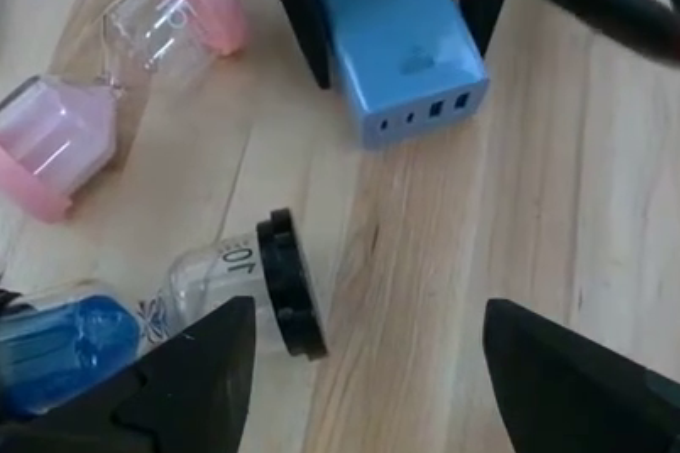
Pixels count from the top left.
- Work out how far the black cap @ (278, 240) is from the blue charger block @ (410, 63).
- about 7.7 centimeters
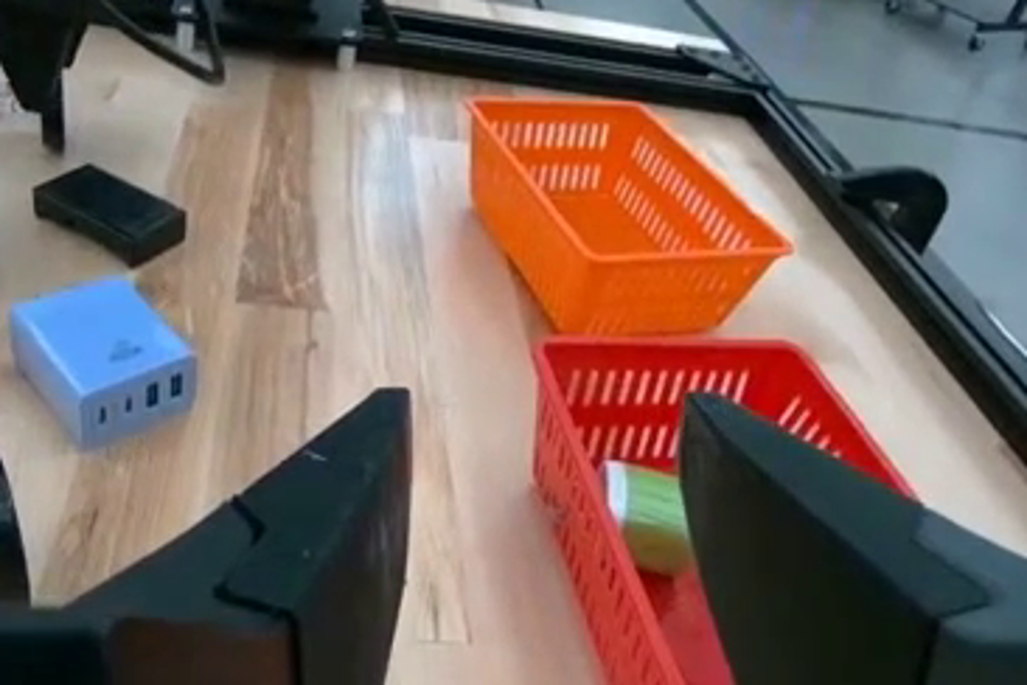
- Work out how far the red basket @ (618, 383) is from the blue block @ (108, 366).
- about 18.2 centimeters
